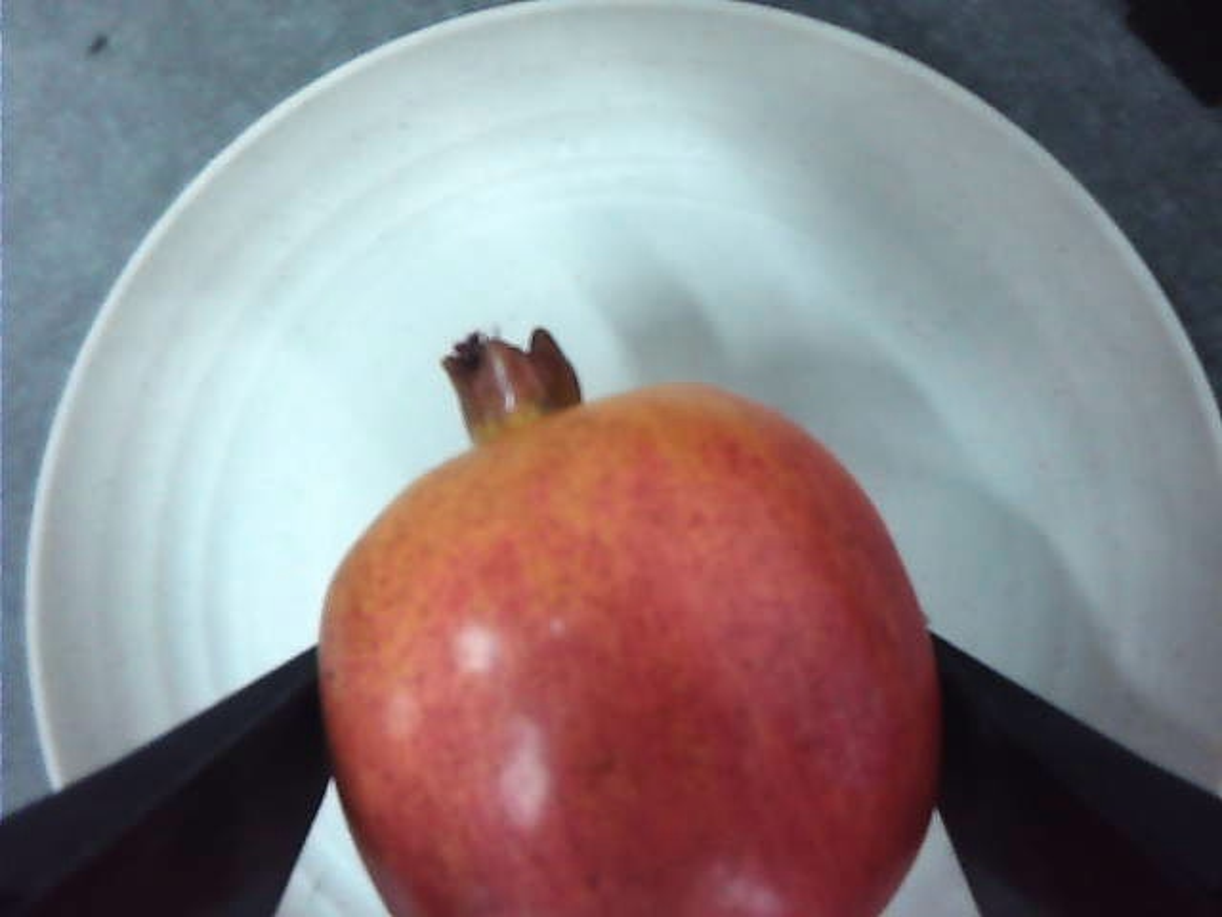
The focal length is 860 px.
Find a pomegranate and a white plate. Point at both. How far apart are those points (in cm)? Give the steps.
Pomegranate: pixel (625, 654), depth ~ 8.0 cm
White plate: pixel (745, 199), depth ~ 16.2 cm
Gap across the image ~ 7.0 cm
Depth gap = 16.2 - 8.0 = 8.2 cm
Total distance = sqrt(gap across the image**2 + depth gap**2) = sqrt(7.0**2 + 8.2**2) = 10.8 cm
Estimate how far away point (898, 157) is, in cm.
15.4
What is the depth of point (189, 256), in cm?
15.7
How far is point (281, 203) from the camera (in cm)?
15.9
